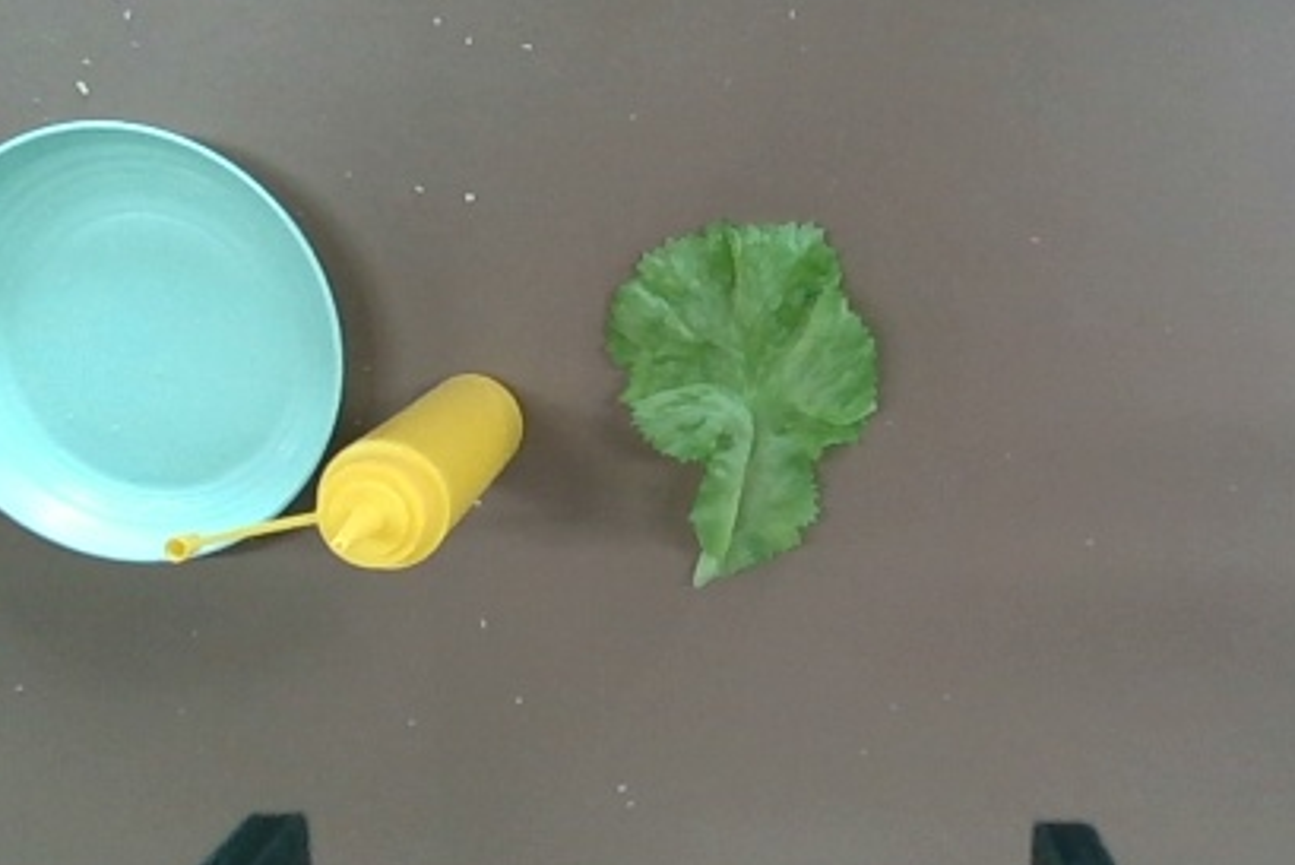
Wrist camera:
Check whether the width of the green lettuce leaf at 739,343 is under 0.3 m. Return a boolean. True
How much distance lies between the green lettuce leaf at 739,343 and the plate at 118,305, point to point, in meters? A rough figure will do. 0.28 m
